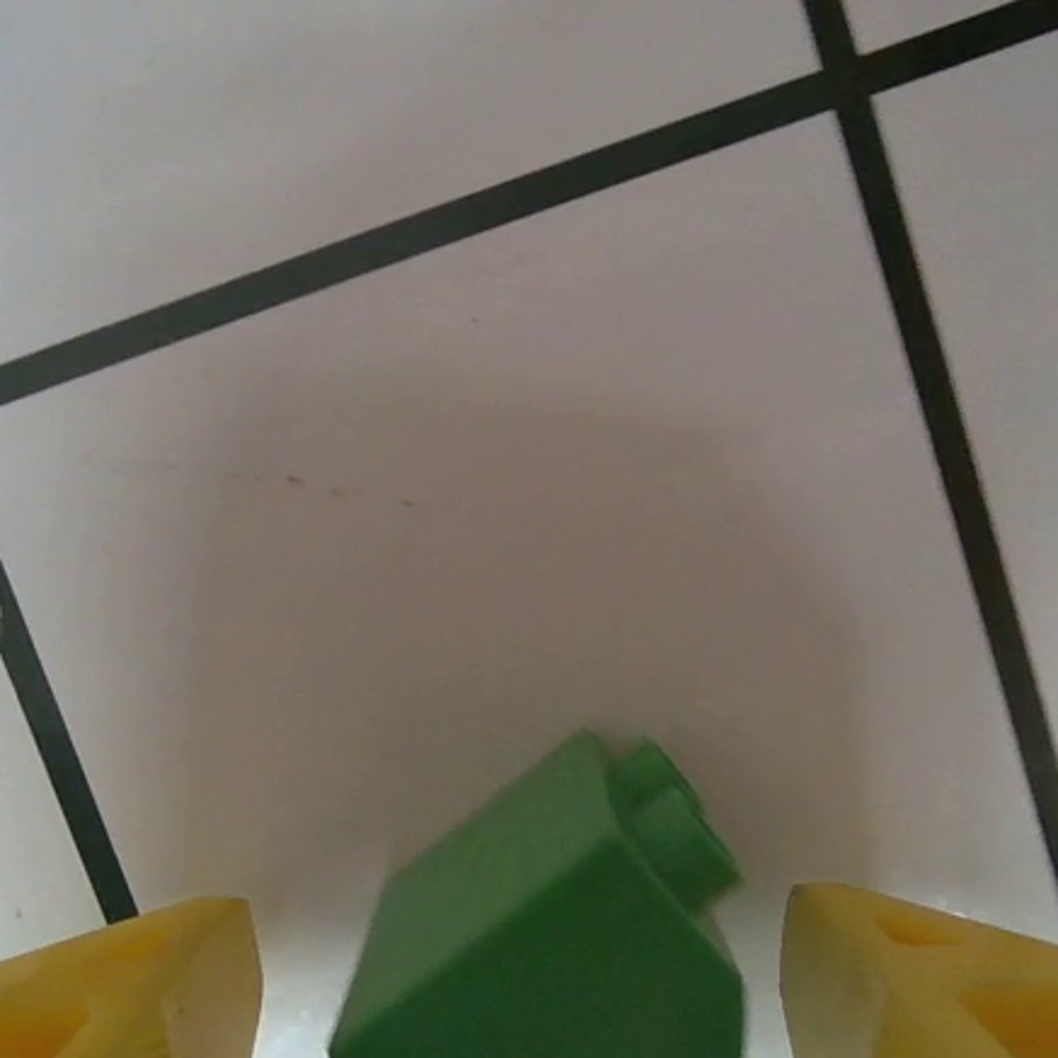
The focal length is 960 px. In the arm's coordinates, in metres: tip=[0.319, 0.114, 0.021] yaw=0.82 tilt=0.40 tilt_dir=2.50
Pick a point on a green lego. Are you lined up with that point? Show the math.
Green lego: pixel (541, 1010)
Where the gripper would land: (516, 944)
Error right in the image ≈ 0.002 m
Error up in the image ≈ 0.003 m
Image right, in the arm's axes = (cos(yaw), sin(yaw)) = (cos(0.82), sin(0.82)) = (0.682, 0.731)
Image up, in the arm's axes = (-sin(yaw), cos(yaw)) = (-0.731, 0.682)
Move = error right × image right + error up × image up = 0.002 × (0.682, 0.731) + 0.003 × (-0.731, 0.682) = (-0.001, 0.004) m
New position = tip + move = (0.319, 0.114) + (-0.001, 0.004) = (0.318, 0.118) m
Distance to move = √((-0.001)² + 0.004²) = 0.004 m
Lined up (within 0.02 m)? 0.004 < 0.02, so yes
